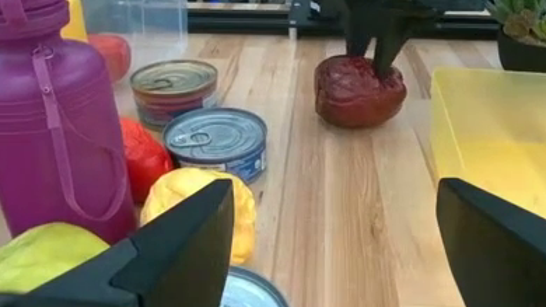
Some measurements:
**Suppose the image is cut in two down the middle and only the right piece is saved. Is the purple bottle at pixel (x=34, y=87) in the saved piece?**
No

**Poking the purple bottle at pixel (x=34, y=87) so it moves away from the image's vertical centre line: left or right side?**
Right

